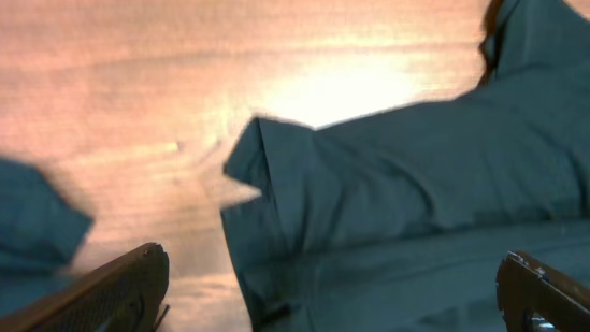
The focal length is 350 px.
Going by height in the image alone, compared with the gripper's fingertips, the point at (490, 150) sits higher.
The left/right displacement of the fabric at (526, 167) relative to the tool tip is 8 inches to the right.
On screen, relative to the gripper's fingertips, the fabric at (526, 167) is higher.
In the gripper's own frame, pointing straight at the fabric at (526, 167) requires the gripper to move down.
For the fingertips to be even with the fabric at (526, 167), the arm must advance 10 inches.
